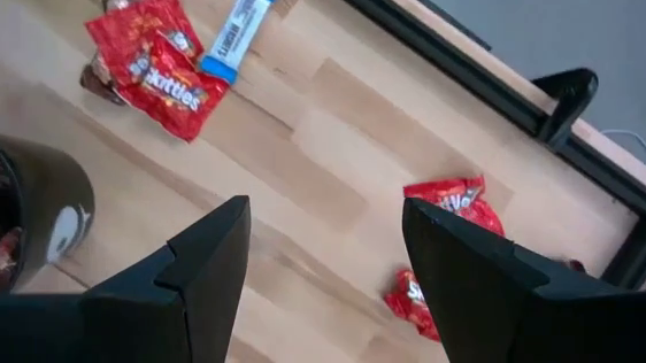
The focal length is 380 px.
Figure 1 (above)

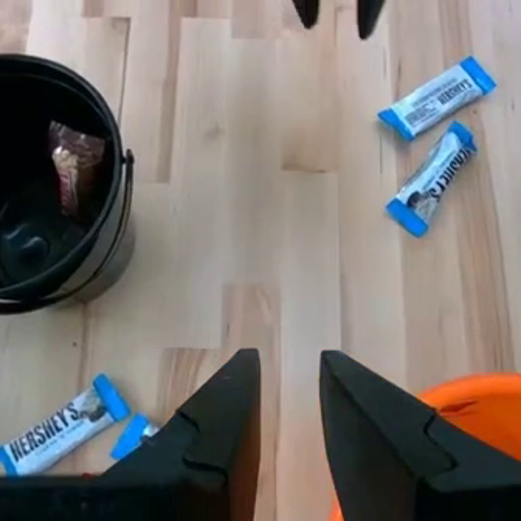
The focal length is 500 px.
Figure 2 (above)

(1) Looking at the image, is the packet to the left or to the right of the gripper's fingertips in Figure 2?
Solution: right
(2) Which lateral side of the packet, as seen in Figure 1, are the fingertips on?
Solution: right
